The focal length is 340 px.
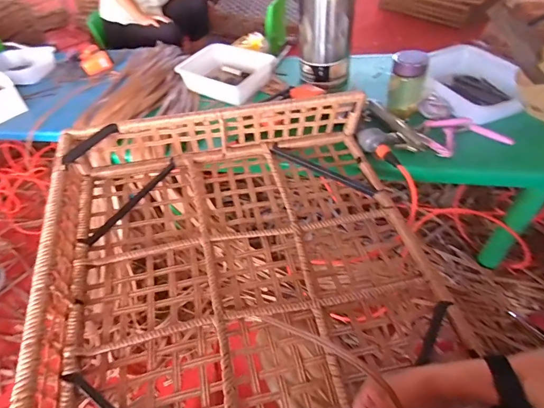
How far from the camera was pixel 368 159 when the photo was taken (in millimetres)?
854

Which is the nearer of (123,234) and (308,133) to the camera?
(123,234)

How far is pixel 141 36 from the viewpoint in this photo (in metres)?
1.846

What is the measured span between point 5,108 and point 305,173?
1.067m

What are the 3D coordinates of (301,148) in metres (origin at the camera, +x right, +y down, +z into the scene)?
(0.067, -0.134, 0.837)

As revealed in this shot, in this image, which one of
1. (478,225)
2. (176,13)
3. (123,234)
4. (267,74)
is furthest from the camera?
(176,13)

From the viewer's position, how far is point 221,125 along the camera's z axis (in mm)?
738

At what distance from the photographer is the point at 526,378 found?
0.394 m

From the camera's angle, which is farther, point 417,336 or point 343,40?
point 343,40

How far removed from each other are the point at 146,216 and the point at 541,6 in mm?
1540

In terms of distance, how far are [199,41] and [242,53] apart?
1412 mm

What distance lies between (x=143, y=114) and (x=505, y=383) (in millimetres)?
1029

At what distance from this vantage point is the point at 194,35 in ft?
7.461

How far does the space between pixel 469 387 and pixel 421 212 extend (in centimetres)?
101.5

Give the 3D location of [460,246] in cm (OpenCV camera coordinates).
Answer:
(66.1, 15.1, 128.6)

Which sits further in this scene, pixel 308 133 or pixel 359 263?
pixel 308 133

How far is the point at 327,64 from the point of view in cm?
105.6

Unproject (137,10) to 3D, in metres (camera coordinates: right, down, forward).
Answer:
(-0.659, -0.945, 1.614)

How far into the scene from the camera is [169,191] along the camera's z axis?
747mm

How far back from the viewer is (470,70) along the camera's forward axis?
1.150m

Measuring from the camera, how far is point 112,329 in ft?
1.765

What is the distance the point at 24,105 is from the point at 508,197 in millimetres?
1826

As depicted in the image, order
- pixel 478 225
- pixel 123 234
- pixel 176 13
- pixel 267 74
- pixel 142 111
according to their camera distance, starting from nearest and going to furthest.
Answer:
pixel 123 234 < pixel 142 111 < pixel 267 74 < pixel 478 225 < pixel 176 13
